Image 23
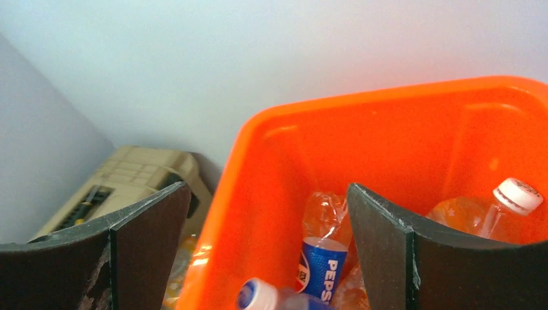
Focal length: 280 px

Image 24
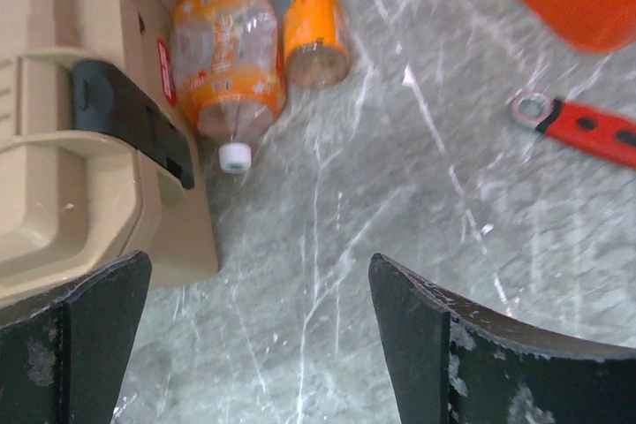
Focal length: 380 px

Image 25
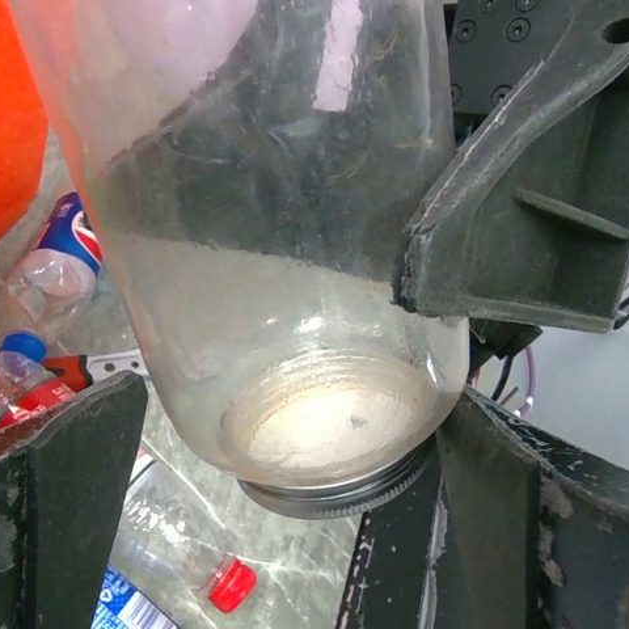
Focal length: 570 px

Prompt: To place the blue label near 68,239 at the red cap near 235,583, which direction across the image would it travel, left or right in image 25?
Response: right

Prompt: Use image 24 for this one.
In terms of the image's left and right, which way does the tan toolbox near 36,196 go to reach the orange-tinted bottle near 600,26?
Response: right

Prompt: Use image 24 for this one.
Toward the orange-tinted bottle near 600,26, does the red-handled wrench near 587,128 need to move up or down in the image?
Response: up

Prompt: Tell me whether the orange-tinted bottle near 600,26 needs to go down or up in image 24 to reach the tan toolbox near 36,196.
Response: down

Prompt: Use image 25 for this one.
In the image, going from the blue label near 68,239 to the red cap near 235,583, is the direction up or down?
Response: down

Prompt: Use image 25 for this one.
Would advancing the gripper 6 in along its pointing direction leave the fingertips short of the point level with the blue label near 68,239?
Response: Yes

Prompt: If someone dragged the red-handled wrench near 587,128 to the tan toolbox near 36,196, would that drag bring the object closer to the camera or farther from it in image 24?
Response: closer

